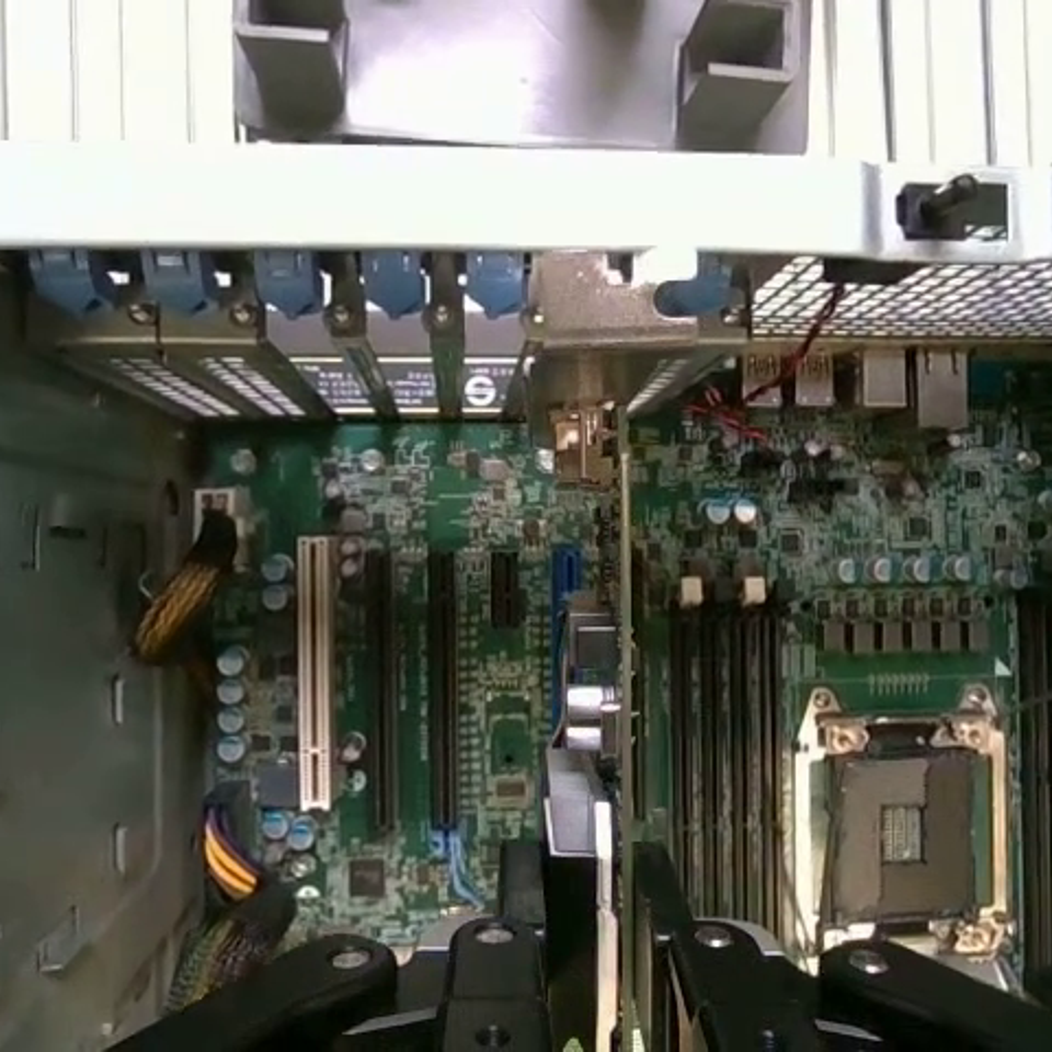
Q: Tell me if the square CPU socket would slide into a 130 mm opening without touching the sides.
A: Yes.
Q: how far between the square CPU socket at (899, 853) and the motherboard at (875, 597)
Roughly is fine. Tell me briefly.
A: That's roughly 89 mm.
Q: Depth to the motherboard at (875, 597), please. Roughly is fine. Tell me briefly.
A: Looks like 297 mm.
